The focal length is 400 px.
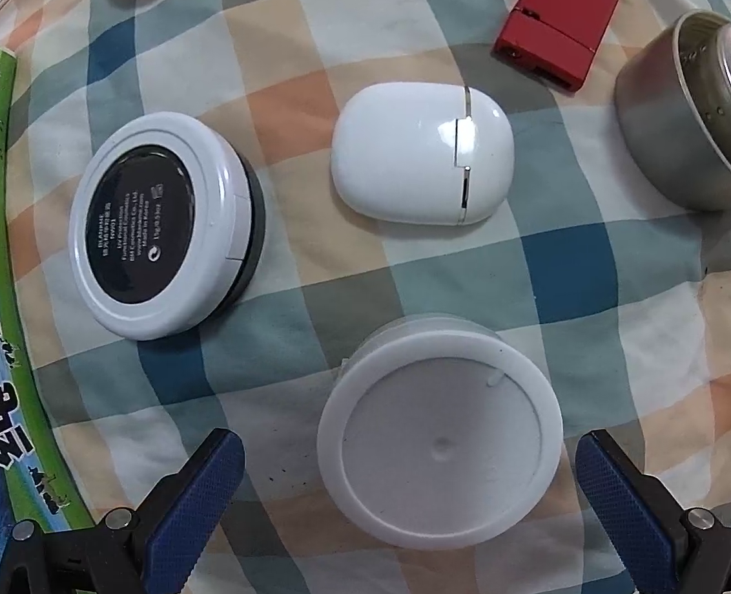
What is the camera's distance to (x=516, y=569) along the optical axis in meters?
0.135

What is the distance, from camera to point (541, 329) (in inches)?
5.36

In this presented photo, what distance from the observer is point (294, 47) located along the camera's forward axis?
139 mm

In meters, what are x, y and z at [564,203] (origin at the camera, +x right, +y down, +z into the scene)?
(0.072, -0.035, 0.131)

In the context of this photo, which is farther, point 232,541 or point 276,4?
point 232,541

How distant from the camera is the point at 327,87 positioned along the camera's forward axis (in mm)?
139

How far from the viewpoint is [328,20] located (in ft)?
0.447

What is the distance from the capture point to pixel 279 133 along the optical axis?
142mm

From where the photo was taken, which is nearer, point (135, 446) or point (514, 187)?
point (514, 187)

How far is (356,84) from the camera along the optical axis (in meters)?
0.138

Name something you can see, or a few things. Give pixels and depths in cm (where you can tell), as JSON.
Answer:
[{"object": "white lid", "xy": [439, 435]}, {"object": "checked cloth", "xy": [639, 293], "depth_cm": 12.8}, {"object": "metal tin", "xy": [717, 119]}, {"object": "round compact", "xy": [164, 229]}, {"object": "white case", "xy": [420, 151]}]

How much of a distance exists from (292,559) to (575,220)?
187 millimetres

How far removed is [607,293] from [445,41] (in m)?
0.118

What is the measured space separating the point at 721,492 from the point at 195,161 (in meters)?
0.279

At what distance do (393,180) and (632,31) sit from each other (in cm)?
13.6

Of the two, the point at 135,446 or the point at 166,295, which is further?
the point at 135,446

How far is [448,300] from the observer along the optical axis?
0.462 ft

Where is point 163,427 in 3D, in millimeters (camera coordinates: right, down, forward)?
(-93, 57, 157)
